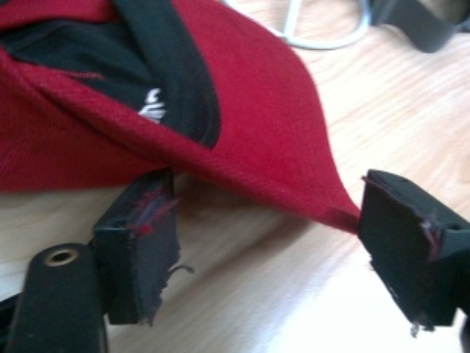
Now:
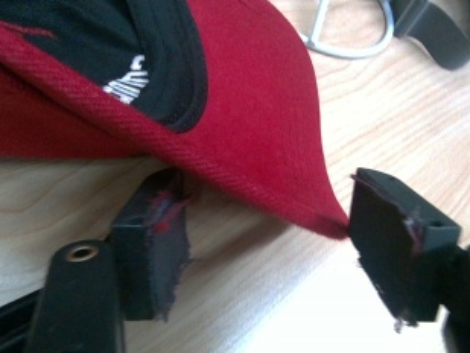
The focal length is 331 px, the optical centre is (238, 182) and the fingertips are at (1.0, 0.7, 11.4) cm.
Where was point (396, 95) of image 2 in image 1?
[372, 80]
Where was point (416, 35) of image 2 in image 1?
[392, 22]
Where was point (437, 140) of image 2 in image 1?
[415, 120]
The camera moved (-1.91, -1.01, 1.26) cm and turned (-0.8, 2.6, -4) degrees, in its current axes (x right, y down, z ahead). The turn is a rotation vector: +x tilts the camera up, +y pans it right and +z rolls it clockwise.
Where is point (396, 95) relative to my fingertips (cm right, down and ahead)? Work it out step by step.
In image 1: (372, 80)
Lens distortion: small
With the camera's turn undone = (372, 80) rotated by (0.8, -2.6, 4) degrees = (362, 86)
Shift in x = 362 − 396 = -34 px
Pixels from centre = 362 − 238 = 124 px
Depth = (focal length × move right − pixels from centre × move ahead) / shift = (331 × (-1.91) − 124 × 1.26) / (-34) = (-632.21 − 156.24) / (-34) = -788.45 / (-34) = 23.2 cm
Right of the camera = (x − centre x) × depth / focal length = (396 − 238) × 23.2 / 331 = 11.1 cm
Down from the camera = (y − centre y) × depth / focal length = (95 − 182) × 23.2 / 331 = -6.1 cm
From the fingertips = (right, down, depth) − fingertips = (11.1, -6.1, 23.2) − (1.0, 0.7, 11.4) = (10.1, -6.8, 11.8) cm
Would the fingertips close on that exact spot? no
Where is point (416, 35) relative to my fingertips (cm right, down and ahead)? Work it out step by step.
In image 1: (392, 22)
Lens distortion: small
With the camera's turn undone = (392, 22) rotated by (0.8, -2.6, 4) degrees = (386, 30)
Shift in x = 386 − 416 = -30 px
Pixels from centre = 386 − 238 = 148 px
Depth = (focal length × move right − pixels from centre × move ahead) / shift = (331 × (-1.91) − 148 × 1.26) / (-30) = (-632.21 − 186.48) / (-30) = -818.69 / (-30) = 27.3 cm
Right of the camera ≈ 14.7 cm
Down from the camera ≈ -12.3 cm
From the fingertips = (right, down, depth) − fingertips = (14.7, -12.3, 27.3) − (1.0, 0.7, 11.4) = (13.7, -13.0, 15.9) cm
Would the fingertips close on that exact spot? no
